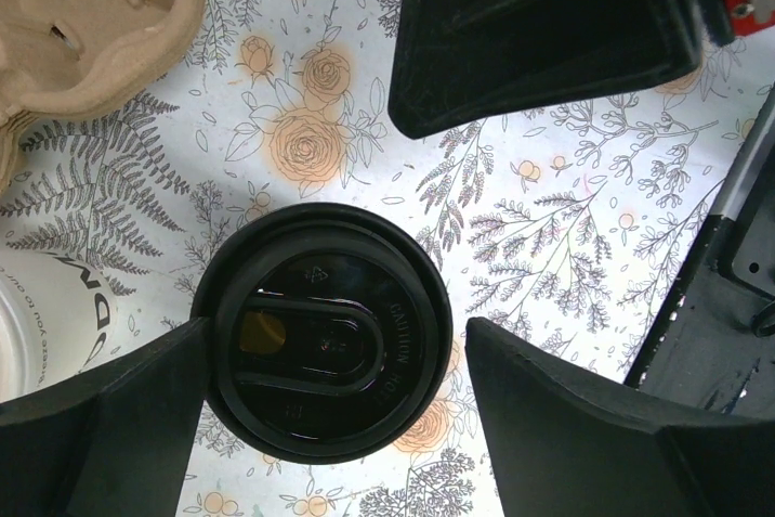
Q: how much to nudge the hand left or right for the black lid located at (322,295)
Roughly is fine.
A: left by 6 millimetres
